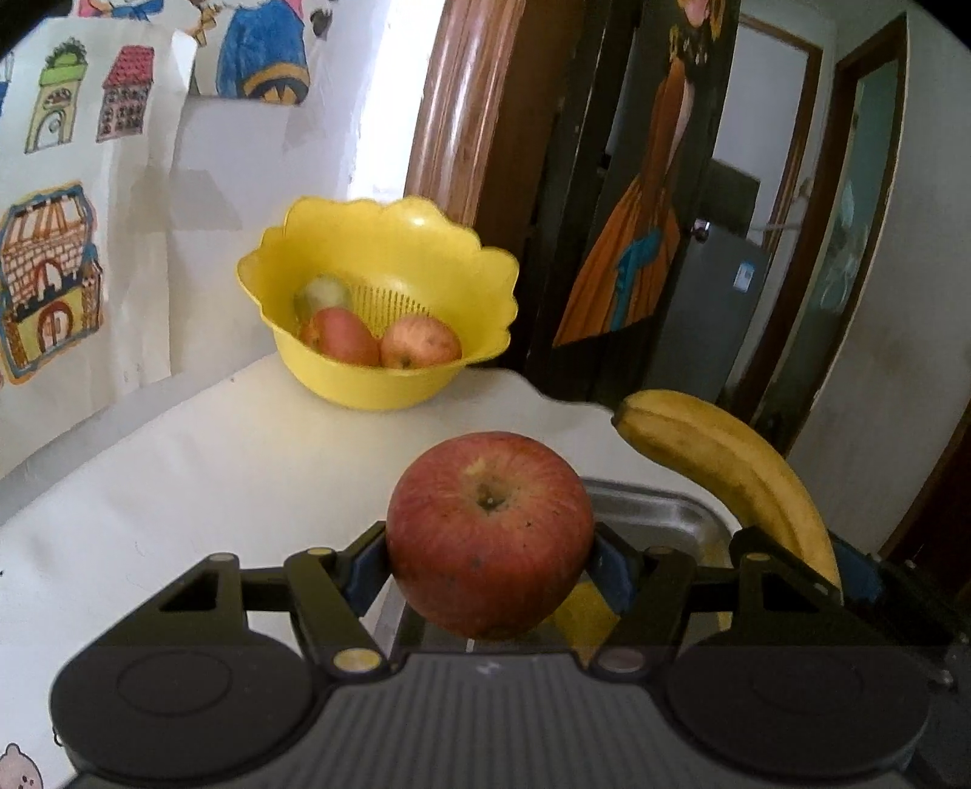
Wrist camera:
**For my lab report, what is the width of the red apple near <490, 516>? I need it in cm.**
Approximately 5.7 centimeters.

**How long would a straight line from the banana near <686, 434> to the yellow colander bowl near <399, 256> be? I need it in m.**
Somewhere around 0.326 meters.

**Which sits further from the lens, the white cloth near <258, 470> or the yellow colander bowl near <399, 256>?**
It's the yellow colander bowl.

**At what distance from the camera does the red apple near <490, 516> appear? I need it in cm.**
Looks like 11.6 centimeters.

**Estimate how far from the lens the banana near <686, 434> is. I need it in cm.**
It's about 16.4 centimeters away.

